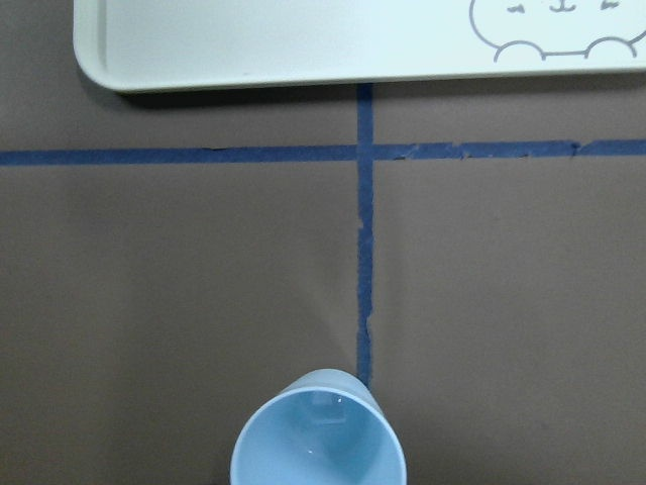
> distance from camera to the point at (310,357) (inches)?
11.3
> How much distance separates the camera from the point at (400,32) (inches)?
11.5
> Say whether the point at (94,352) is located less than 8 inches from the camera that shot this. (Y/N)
N.
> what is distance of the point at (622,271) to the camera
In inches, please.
11.0
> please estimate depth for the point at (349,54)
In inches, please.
11.5
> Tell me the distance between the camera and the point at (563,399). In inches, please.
10.9
